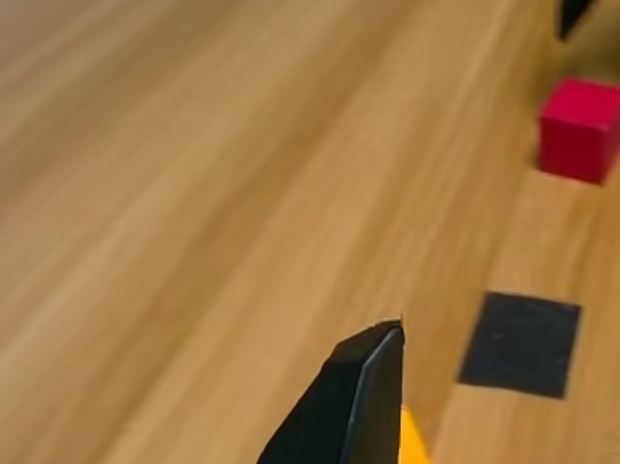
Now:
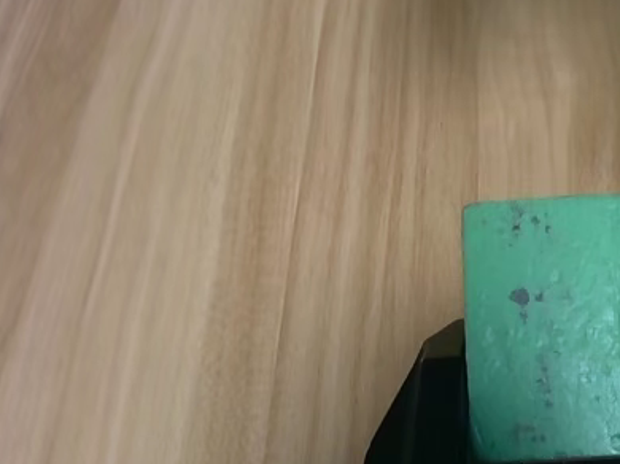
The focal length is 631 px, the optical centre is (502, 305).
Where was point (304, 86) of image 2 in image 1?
[425, 171]
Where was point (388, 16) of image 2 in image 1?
[483, 143]
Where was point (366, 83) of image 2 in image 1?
[460, 173]
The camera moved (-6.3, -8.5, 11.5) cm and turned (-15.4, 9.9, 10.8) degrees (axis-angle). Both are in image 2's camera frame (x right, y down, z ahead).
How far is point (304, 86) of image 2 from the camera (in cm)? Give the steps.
In image 1: (425, 171)
Lens distortion: small
Without the rotation = (425, 171) rotated by (15.4, -9.9, -10.8) degrees = (252, 0)
Parallax in y = 0 - 86 = -86 px
Pixels from centre = 0 - 305 = -305 px
Depth = (focal length * move down - pixels from centre * move ahead) / parallax = (631 * (-8.5) - (-305) * 11.5) / (-86) = (-5363.5 - (-3507.5)) / (-86) = -1856 / (-86) = 21.6 cm
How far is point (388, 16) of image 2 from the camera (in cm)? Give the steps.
In image 1: (483, 143)
Lens distortion: small
Without the rotation = (483, 143) rotated by (15.4, -9.9, -10.8) degrees = (311, -44)
Parallax in x = 311 - 388 = -77 px
Pixels from centre = 311 - 502 = -191 px
Depth = (focal length * move right - pixels from centre * move ahead) / parallax = (631 * (-6.3) - (-191) * 11.5) / (-77) = (-3975.3 - (-2196.5)) / (-77) = -1778.8 / (-77) = 23.1 cm
